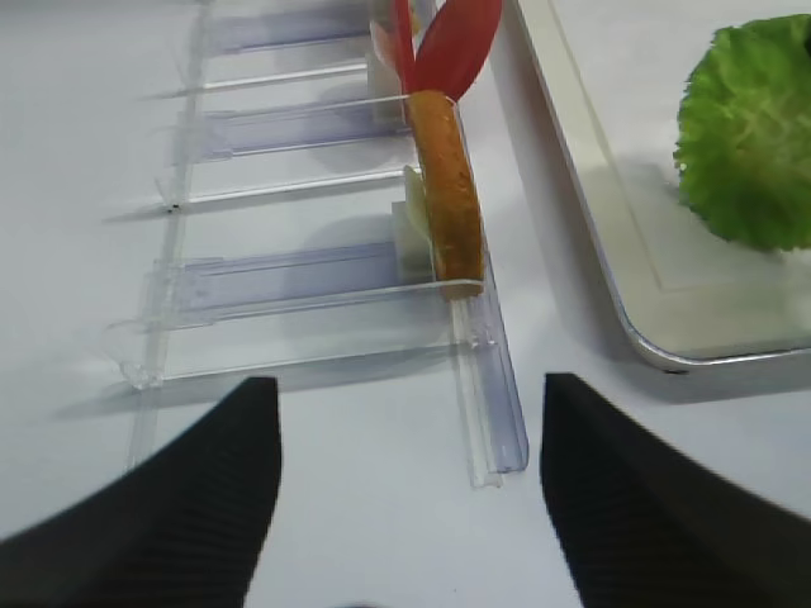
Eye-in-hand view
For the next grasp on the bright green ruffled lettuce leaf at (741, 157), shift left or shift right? Right.
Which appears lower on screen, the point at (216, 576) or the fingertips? The point at (216, 576).
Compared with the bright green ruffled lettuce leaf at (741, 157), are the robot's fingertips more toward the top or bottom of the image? Bottom.
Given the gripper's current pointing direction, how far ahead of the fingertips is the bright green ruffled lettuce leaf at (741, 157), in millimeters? 223 mm.
